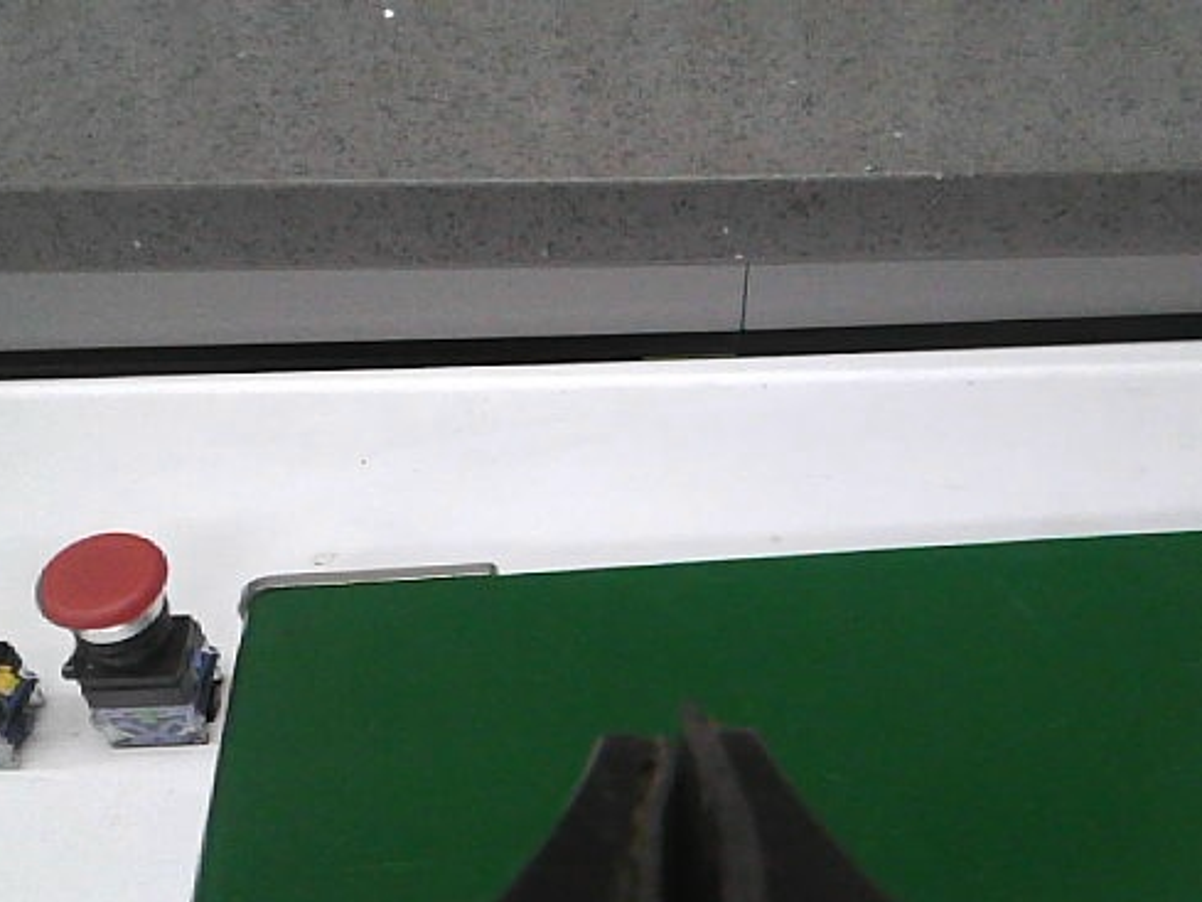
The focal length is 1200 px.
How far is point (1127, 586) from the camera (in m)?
0.387
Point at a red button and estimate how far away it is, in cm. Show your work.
Pixel: (104, 578)
Opposite edges: (40, 581), (165, 581)
Span in the image = 165 - 40 = 125 px
Physical span ≈ 3.7 cm
Depth = focal length × physical span / span in the image = 1200 × 3.7 / 125 = 35.5 cm
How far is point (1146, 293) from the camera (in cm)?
56.6
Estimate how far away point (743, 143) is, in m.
0.514
